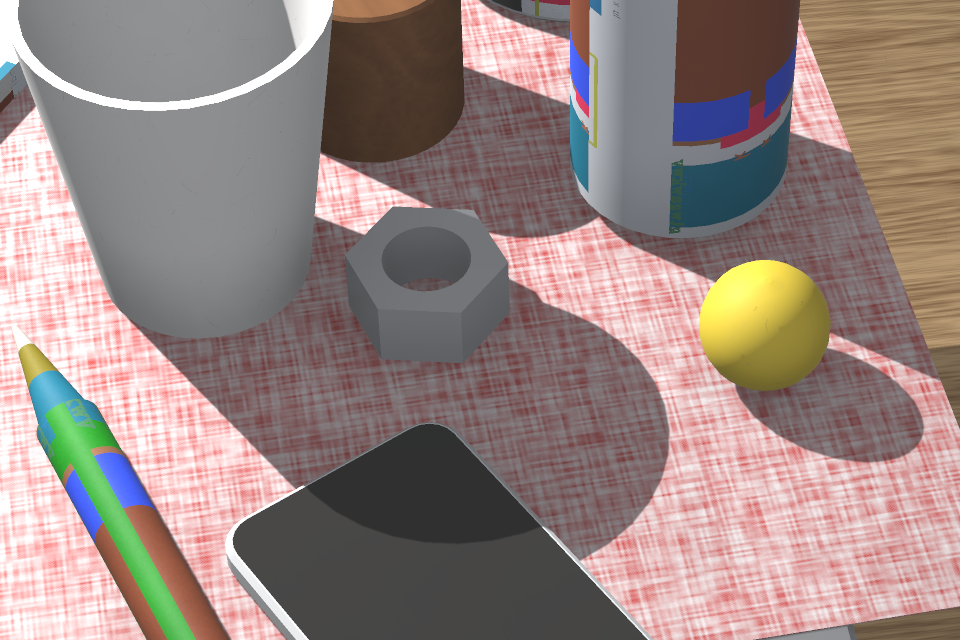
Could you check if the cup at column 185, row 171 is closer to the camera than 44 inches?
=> Yes.
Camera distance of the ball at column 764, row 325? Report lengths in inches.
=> 28.5 inches.
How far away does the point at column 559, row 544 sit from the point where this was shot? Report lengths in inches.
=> 27.8 inches.
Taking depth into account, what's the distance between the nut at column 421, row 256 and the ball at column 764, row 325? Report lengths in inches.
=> 4.1 inches.
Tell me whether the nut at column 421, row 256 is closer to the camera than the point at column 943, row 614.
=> Yes.
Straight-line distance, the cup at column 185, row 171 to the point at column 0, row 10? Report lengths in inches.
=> 6.9 inches.
